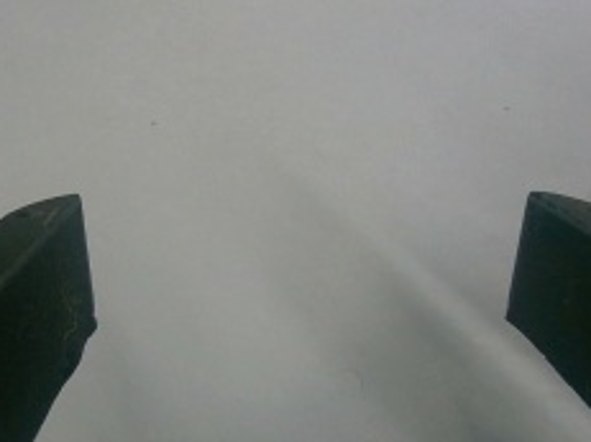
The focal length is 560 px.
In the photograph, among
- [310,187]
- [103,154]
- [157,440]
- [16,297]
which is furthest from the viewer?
[103,154]

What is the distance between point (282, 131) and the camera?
0.578 feet

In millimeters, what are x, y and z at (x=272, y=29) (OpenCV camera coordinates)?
(-8, -67, 196)

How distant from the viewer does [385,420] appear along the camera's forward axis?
0.436 ft

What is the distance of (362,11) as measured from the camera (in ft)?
0.625

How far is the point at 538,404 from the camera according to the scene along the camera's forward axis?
128 millimetres

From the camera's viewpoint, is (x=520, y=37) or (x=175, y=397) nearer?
(x=175, y=397)

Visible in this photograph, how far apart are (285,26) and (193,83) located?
1.48 inches

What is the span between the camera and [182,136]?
7.24 inches

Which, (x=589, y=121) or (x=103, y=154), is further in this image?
(x=103, y=154)

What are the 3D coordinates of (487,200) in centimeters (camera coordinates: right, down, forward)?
(5.1, -0.5, 15.2)

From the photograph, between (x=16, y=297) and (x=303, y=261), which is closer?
(x=16, y=297)

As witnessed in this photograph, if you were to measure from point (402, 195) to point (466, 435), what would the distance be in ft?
0.211

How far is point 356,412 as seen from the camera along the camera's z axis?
0.135 m

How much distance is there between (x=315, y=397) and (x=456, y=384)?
3.4 centimetres

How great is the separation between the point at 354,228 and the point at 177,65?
0.304ft

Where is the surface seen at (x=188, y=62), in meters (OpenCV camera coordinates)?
(-0.039, -0.057, 0.198)

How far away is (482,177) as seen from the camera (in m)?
0.155

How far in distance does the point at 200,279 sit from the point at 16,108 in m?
0.111

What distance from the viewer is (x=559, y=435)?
0.124 m

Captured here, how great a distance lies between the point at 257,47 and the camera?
0.194m

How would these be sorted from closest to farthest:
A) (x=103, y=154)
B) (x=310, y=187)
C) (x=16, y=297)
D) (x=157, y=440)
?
(x=16, y=297)
(x=157, y=440)
(x=310, y=187)
(x=103, y=154)

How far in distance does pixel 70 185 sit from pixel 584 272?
0.518ft
